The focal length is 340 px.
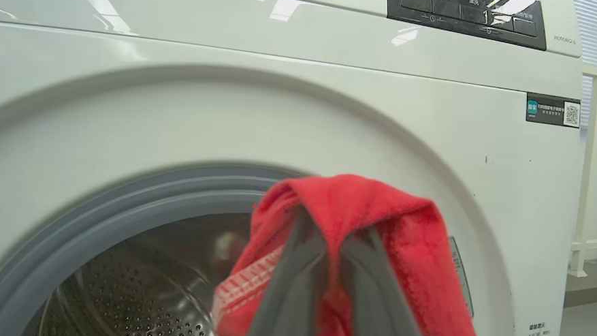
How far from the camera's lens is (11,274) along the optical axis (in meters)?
0.177

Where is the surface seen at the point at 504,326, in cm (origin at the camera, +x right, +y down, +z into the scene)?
(15.5, 12.1, 24.2)

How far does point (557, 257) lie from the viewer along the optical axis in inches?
9.16

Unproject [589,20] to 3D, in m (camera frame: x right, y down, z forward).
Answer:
(1.179, -0.594, 1.150)

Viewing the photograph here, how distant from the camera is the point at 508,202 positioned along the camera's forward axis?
222mm

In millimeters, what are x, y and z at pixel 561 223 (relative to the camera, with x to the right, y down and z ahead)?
(198, 44, 231)

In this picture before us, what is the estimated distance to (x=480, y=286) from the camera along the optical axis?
0.237 m

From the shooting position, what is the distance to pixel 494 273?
0.766 ft

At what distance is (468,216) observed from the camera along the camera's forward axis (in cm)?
22.3

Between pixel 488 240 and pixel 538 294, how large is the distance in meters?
0.064

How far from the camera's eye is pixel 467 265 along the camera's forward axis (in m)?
0.232

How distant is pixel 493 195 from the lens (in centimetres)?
22.0

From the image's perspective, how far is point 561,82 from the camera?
226mm

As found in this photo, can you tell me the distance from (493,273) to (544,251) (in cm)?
4.2
